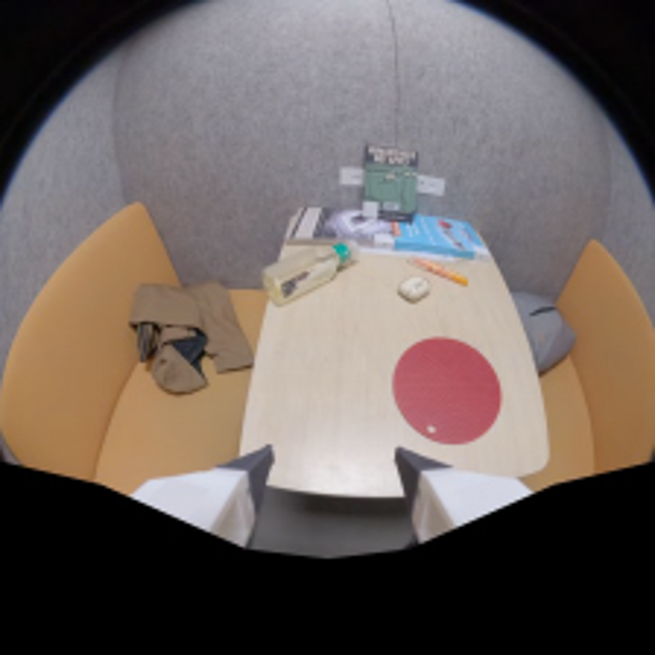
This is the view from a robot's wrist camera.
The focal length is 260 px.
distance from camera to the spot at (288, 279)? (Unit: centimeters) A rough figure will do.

42 centimeters

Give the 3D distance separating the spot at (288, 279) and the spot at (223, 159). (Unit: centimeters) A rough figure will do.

49 centimeters

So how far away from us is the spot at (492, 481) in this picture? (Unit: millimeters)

66 millimeters

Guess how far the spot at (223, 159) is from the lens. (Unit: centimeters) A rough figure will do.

57 centimeters

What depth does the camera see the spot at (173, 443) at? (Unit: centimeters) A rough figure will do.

54 centimeters

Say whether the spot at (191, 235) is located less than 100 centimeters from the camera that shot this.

yes

